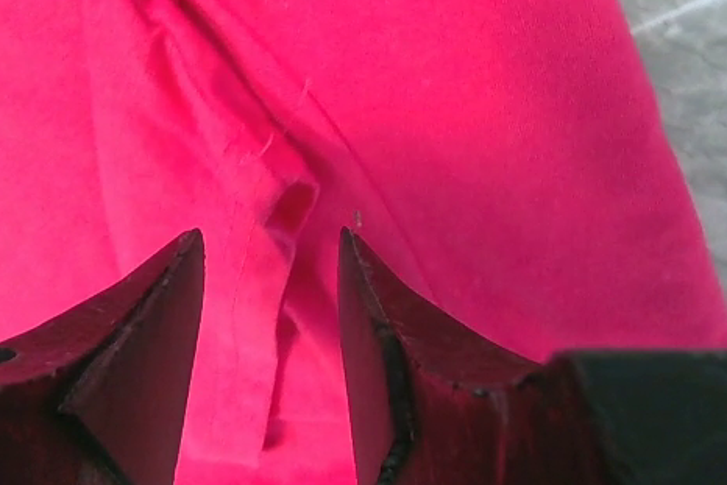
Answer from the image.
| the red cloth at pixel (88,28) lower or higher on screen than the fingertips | higher |
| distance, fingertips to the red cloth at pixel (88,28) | 7.6 cm |
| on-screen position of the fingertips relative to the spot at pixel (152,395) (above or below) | above |
